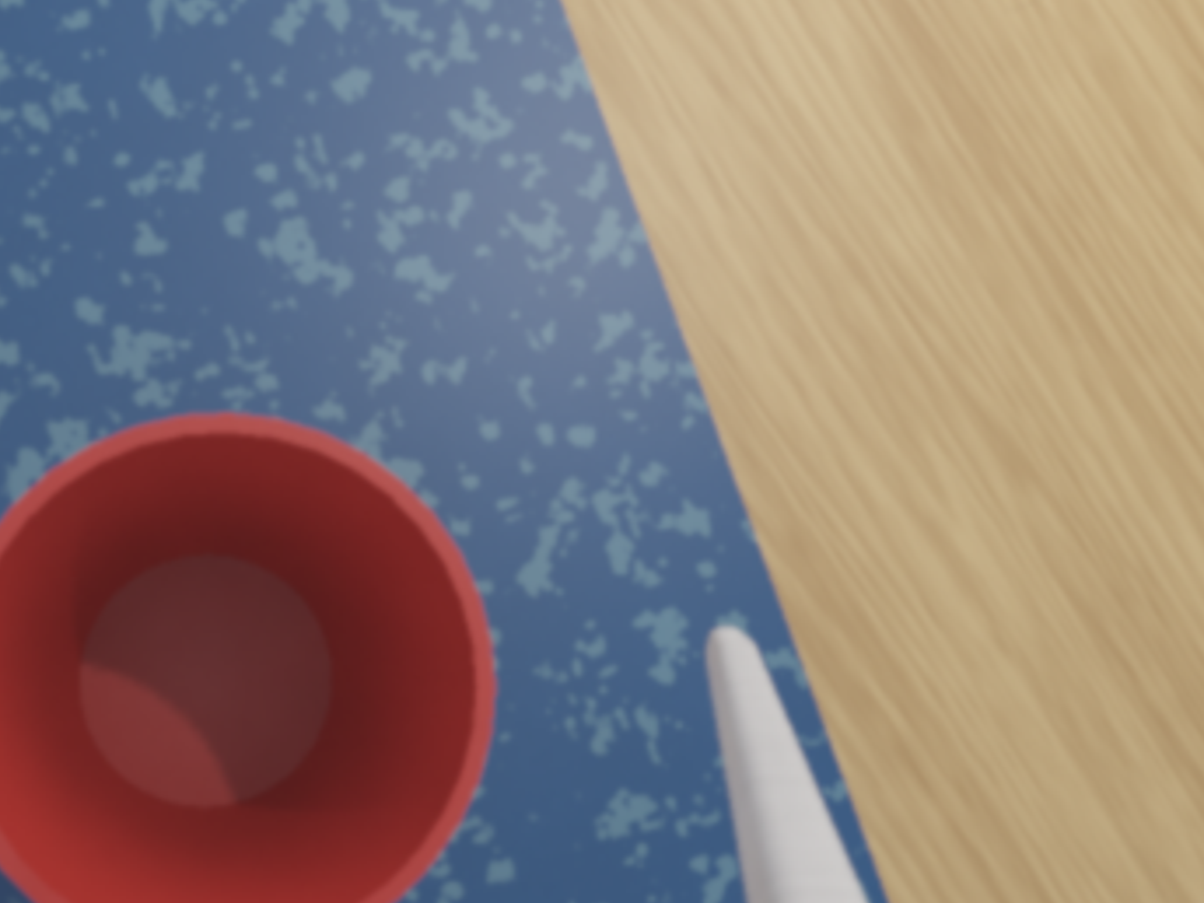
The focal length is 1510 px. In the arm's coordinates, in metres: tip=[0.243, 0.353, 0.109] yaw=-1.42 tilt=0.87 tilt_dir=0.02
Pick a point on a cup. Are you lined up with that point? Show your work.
Cup: pixel (218, 691)
Going straight down, the gripper lands at: (210, 652)
Offset right in the picture ≈ 0.002 m
Offset up in the picture ≈ -0.008 m
Picture right, in the arm's axes = (cos(yaw), sin(yaw)) = (cos(-1.42), sin(-1.42)) = (0.150, -0.989)
Picture up, in the arm's axes = (-sin(yaw), cos(yaw)) = (0.989, 0.150)
Move = offset right * picture right + offset up * picture up = 0.002 * (0.150, -0.989) + (-0.008) * (0.989, 0.150) = (-0.008, -0.003) m
Target = tip + move = (0.243, 0.353) + (-0.008, -0.003) = (0.235, 0.350) m
Length of the move = sqrt((-0.008)^2 + (-0.003)^2) = 0.009 m
Lined up (within 0.02 m)? 0.009 < 0.02, so yes
